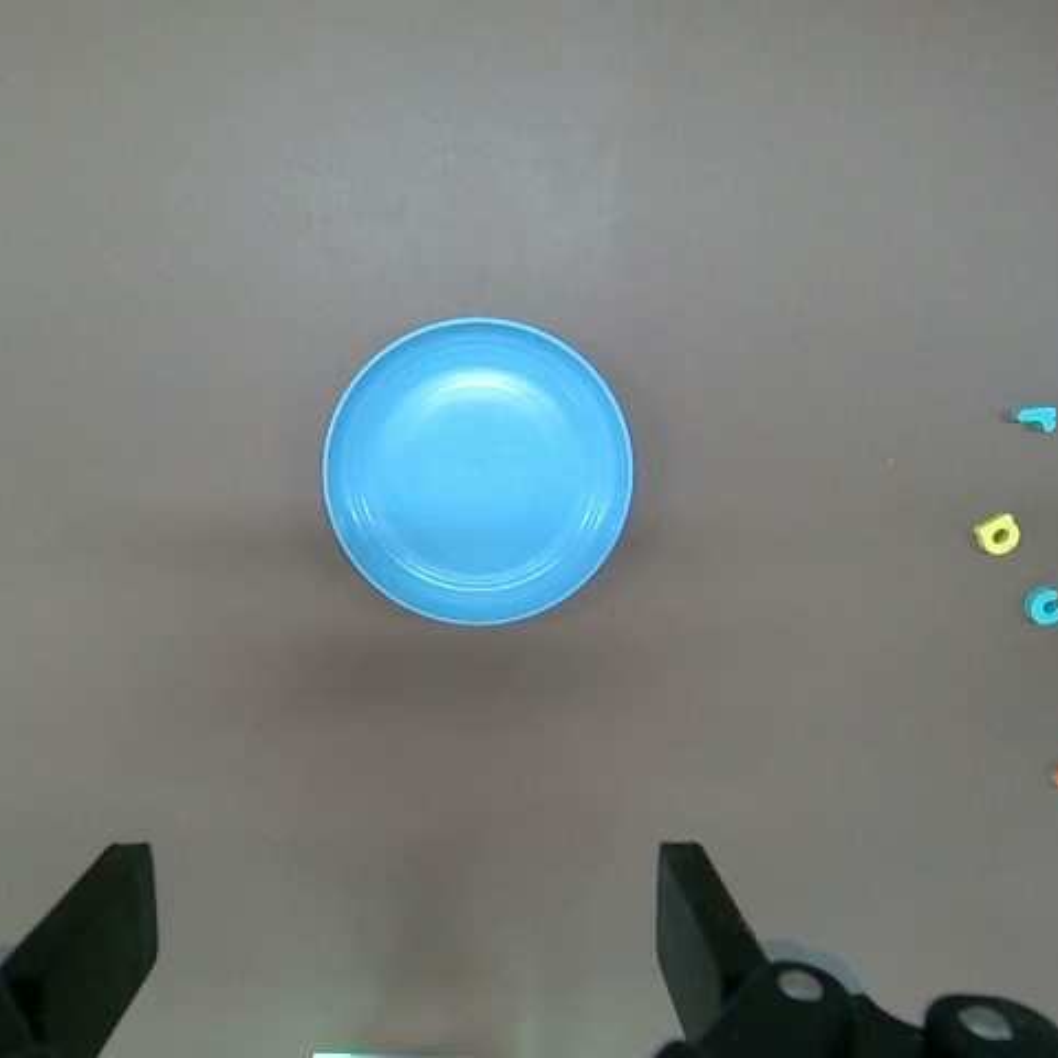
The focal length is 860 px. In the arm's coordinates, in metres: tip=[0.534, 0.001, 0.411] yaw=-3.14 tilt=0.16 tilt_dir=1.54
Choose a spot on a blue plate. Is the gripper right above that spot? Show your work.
Blue plate: at (479, 450)
Spot straight below the gripper: (450, 478)
Gap right in the image ≈ 0.020 m
Gap up in the image ≈ 0.018 m
Image right, in the arm's axes = (cos(yaw), sin(yaw)) = (cos(-3.14), sin(-3.14)) = (-1.000, -0.002)
Image up, in the arm's axes = (-sin(yaw), cos(yaw)) = (0.002, -1.000)
Move = gap right × image right + gap up × image up = 0.020 × (-1.000, -0.002) + 0.018 × (0.002, -1.000) = (-0.020, -0.018) m
Target = tip + move = (0.534, 0.001) + (-0.020, -0.018) = (0.514, -0.017) m
Distance to move = √((-0.020)² + (-0.018)²) = 0.027 m
Lined up (within 0.02 m)? 0.027 ≥ 0.02, so no
